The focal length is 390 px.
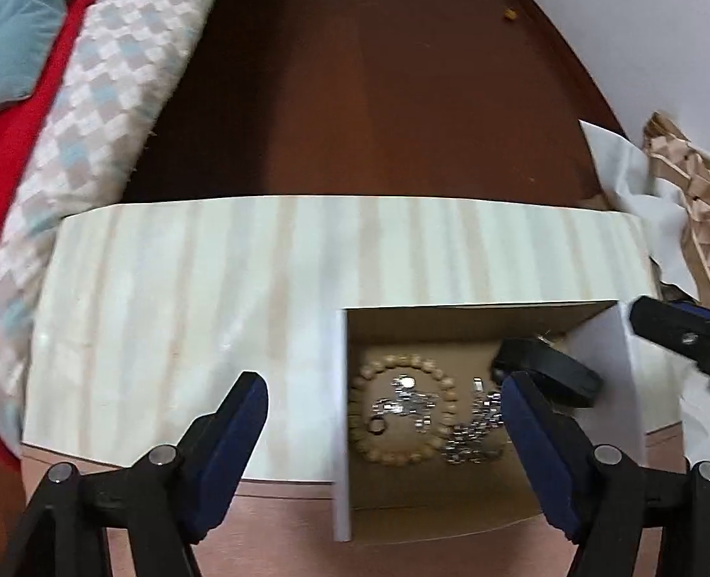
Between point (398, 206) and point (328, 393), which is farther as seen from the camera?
point (398, 206)

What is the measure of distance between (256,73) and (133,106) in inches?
29.84

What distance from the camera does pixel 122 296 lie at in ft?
0.89

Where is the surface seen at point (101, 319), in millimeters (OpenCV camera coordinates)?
(-206, 27, 264)

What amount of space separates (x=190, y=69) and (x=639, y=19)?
136.1 cm

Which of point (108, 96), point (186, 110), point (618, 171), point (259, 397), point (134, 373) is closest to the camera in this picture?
point (259, 397)

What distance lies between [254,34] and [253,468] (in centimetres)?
131.8

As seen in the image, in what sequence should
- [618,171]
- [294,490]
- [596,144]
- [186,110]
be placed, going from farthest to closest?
[186,110], [596,144], [618,171], [294,490]

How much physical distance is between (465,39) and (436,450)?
1.35m

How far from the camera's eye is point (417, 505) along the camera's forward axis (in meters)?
0.23

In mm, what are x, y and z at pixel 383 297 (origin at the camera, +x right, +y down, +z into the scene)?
(20, 7, 279)

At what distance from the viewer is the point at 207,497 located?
74mm

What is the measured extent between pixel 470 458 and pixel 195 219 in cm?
27.8

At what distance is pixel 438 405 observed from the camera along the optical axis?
0.821 feet

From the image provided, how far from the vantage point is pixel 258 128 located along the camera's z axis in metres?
0.91

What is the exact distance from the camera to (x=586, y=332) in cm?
23.9

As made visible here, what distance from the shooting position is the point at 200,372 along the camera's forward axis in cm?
25.3

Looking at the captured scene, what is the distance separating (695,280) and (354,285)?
71.4cm

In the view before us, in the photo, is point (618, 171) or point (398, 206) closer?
point (398, 206)

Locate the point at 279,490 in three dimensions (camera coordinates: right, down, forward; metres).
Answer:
(-0.052, 0.134, 0.228)

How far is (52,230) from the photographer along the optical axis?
284 millimetres

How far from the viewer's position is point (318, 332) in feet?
0.88

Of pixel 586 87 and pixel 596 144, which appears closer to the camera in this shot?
pixel 596 144
